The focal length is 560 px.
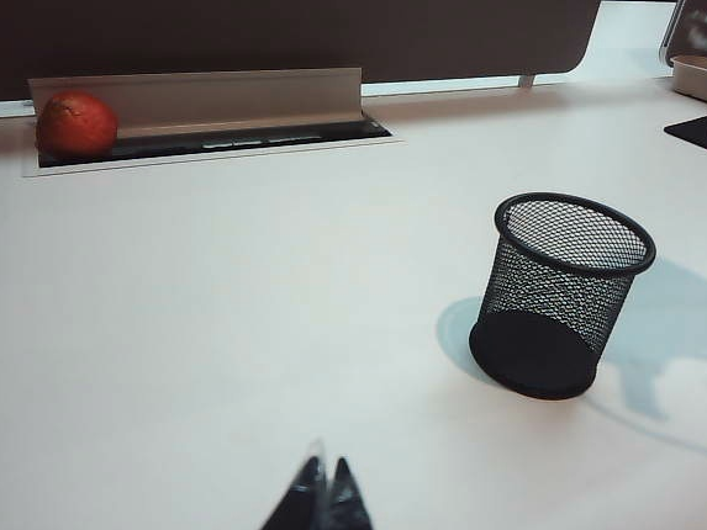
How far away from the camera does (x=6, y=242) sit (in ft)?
1.427

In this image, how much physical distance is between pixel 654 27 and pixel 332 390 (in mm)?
1462

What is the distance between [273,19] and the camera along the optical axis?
0.664 metres

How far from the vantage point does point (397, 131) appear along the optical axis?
0.690 m

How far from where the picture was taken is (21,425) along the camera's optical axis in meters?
0.299

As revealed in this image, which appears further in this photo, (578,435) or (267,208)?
(267,208)

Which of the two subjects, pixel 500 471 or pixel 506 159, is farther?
pixel 506 159

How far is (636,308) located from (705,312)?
0.055 meters

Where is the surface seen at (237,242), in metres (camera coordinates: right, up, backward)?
(-0.094, 0.019, -0.458)

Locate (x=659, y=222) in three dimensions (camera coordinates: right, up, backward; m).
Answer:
(0.299, 0.042, -0.537)

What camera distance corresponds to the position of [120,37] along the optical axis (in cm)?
61.5

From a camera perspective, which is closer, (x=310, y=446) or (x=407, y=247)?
(x=310, y=446)

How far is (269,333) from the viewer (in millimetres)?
369

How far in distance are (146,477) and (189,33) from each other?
1.699 feet

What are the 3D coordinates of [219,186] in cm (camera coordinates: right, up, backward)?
(-12.6, 7.4, -53.4)

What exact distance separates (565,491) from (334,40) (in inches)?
23.60

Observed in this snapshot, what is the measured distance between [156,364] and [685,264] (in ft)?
1.411

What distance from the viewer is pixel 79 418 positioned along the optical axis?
305 mm

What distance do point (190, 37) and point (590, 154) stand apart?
48.9 cm

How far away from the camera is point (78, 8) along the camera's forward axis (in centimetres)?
58.3

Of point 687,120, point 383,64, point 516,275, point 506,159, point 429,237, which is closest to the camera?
point 516,275

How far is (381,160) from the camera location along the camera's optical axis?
0.611 meters

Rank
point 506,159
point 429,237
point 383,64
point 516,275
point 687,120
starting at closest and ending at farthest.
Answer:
point 516,275
point 429,237
point 506,159
point 383,64
point 687,120
